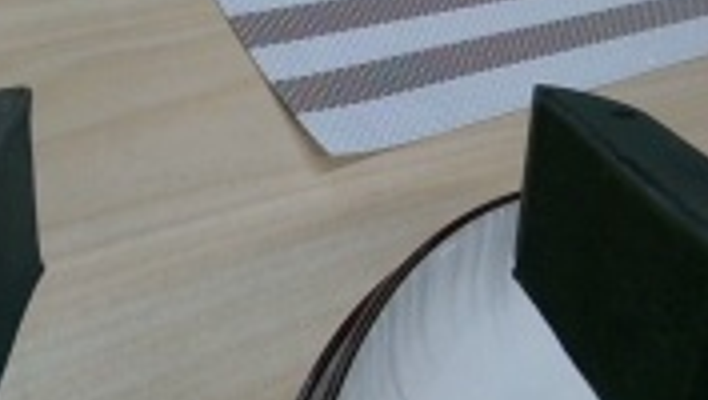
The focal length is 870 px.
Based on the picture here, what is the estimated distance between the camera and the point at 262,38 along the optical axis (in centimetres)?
22.1

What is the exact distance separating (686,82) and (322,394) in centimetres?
20.6

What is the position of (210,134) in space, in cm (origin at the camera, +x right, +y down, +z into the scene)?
(-3.3, -1.5, 19.8)

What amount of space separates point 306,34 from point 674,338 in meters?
0.16

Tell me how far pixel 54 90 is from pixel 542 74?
0.15m

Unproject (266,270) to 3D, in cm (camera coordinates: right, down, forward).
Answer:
(-1.9, 1.5, 18.6)

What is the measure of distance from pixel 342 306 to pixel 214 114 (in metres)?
0.05

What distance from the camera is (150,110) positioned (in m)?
0.19

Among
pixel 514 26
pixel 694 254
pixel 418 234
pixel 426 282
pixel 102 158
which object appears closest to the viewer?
pixel 694 254

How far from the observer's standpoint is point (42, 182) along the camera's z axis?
0.563 feet

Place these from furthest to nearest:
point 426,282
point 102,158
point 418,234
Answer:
point 418,234, point 102,158, point 426,282

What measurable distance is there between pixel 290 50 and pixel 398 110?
0.03 meters

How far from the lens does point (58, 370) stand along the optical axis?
154 mm

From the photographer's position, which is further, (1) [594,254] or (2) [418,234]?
(2) [418,234]

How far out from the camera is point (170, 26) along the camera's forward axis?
8.27 inches

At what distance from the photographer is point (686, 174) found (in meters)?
0.09

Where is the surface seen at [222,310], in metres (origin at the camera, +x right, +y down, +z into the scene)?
(-0.027, 0.022, 0.176)

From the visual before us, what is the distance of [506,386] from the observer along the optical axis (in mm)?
164

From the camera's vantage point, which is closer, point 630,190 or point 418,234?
point 630,190

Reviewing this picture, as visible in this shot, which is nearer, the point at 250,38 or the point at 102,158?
the point at 102,158

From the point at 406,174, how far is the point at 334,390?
92 millimetres

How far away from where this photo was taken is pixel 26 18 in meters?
0.19

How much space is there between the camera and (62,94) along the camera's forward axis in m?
0.18
